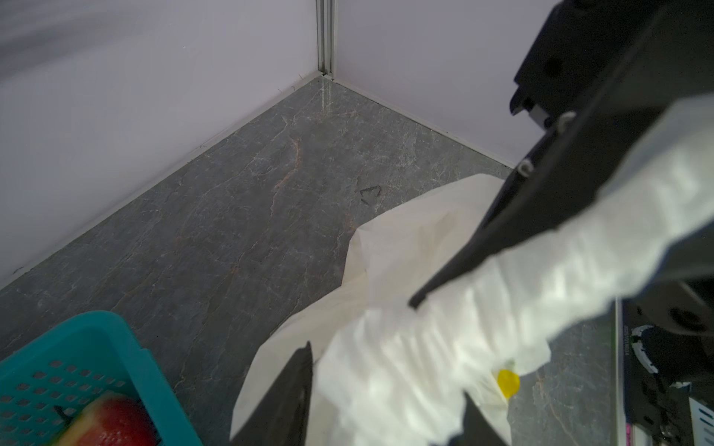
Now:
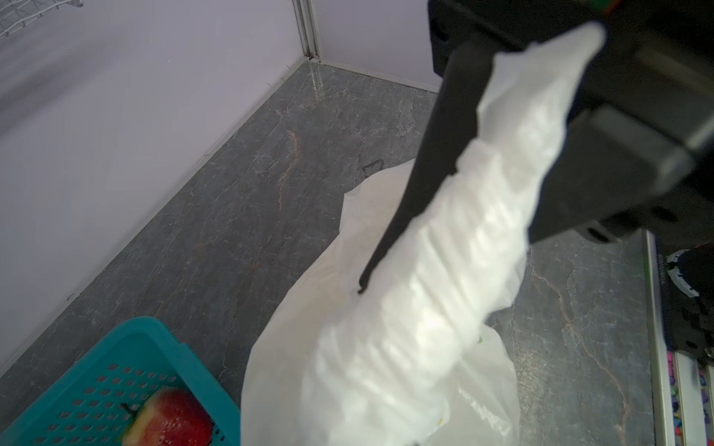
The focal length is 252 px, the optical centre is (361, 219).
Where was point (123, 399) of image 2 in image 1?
[58, 401]
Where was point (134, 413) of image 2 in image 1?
[68, 419]
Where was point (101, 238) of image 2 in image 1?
[70, 212]
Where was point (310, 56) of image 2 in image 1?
[324, 72]
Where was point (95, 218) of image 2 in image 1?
[68, 190]
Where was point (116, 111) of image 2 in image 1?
[117, 85]
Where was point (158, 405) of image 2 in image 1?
[99, 414]
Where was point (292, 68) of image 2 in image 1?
[304, 79]
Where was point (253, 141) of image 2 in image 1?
[254, 142]
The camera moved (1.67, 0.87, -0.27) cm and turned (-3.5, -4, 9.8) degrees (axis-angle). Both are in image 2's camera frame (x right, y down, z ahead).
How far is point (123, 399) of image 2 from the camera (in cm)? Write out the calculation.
Same point in image 1: (58, 401)
Lens distortion: small, but non-square pixels can throw off triangulation
Depth by eye ≈ 25.2 cm
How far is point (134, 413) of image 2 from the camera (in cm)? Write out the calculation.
Same point in image 1: (68, 419)
Lens distortion: small, but non-square pixels can throw off triangulation
Depth by eye ≈ 25.4 cm
